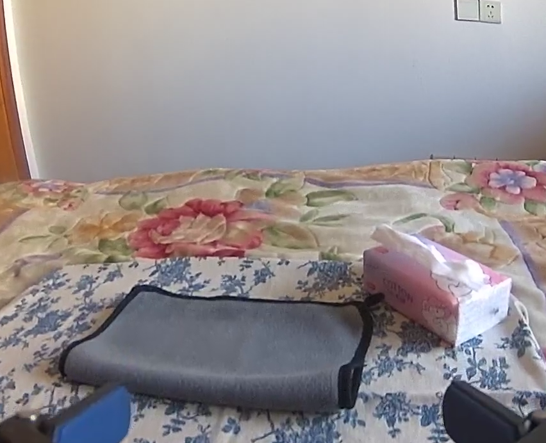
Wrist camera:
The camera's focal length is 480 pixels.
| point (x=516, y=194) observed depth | 0.853 metres. |
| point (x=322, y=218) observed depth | 0.862 metres. |
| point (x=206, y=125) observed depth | 1.831 metres. |
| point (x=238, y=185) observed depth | 1.019 metres. |
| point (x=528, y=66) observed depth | 1.483 metres. |
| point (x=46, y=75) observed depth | 1.865 metres. |
